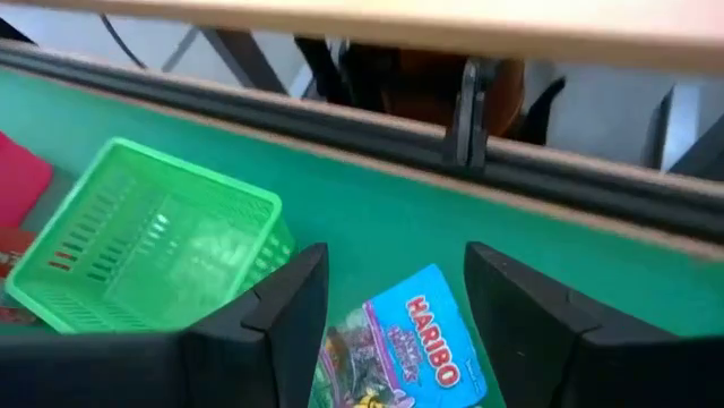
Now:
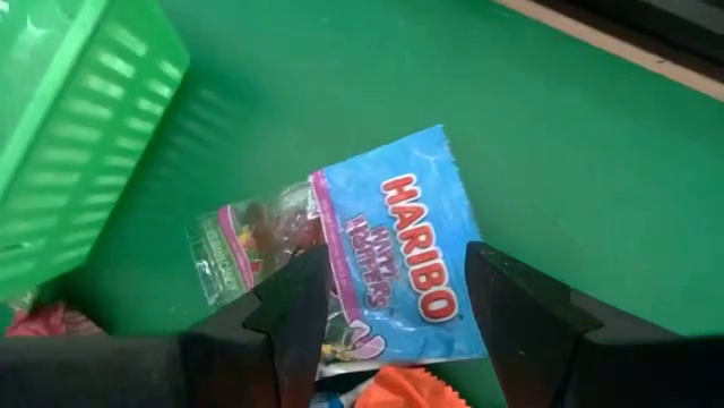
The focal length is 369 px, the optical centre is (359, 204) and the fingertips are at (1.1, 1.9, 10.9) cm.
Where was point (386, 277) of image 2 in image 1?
[414, 361]
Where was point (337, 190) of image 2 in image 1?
[379, 310]
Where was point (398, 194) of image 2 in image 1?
[416, 308]
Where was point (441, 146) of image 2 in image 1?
[438, 277]
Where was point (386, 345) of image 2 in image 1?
[415, 401]
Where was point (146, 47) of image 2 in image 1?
[278, 241]
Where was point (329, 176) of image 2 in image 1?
[374, 301]
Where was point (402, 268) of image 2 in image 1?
[423, 354]
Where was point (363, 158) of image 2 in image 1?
[393, 288]
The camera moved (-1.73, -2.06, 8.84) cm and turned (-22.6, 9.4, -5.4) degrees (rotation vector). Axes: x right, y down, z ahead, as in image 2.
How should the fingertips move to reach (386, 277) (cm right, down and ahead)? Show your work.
In image 1: (414, 361)
Lens distortion: small
Corrected for the turn = (414, 361) rotated by (22.6, -9.4, 5.4) degrees = (343, 207)
Parallax in y = 207 - 277 = -70 px
Pixels from centre = 207 - 204 = 3 px
Depth = (focal length * move down - pixels from centre * move ahead) / parallax = (369 * (-2.06) - 3 * 8.84) / (-70) = (-760.14 - 26.52) / (-70) = -786.66 / (-70) = 11.2 cm
Right of the camera = (x - centre x) * depth / focal length = (386 - 359) * 11.2 / 369 = 0.8 cm
Down from the camera = (y - centre y) * depth / focal length = (277 - 204) * 11.2 / 369 = 2.2 cm
Offset = (right, down, depth) - fingertips = (0.8, 2.2, 11.2) - (1.1, 1.9, 10.9) = (-0.3, 0.3, 0.3) cm
Between the fingers? yes
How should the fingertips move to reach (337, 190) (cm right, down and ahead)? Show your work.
In image 1: (379, 310)
Lens distortion: small
Corrected for the turn = (379, 310) rotated by (22.6, -9.4, 5.4) degrees = (315, 160)
Parallax in y = 160 - 190 = -30 px
Pixels from centre = 160 - 204 = -44 px
Depth = (focal length * move down - pixels from centre * move ahead) / parallax = (369 * (-2.06) - (-44) * 8.84) / (-30) = (-760.14 - (-388.96)) / (-30) = -371.18 / (-30) = 12.4 cm
Right of the camera = (x - centre x) * depth / focal length = (337 - 359) * 12.4 / 369 = -0.7 cm
Down from the camera = (y - centre y) * depth / focal length = (190 - 204) * 12.4 / 369 = -0.5 cm
Offset = (right, down, depth) - fingertips = (-0.7, -0.5, 12.4) - (1.1, 1.9, 10.9) = (-1.8, -2.4, 1.5) cm
Between the fingers? no
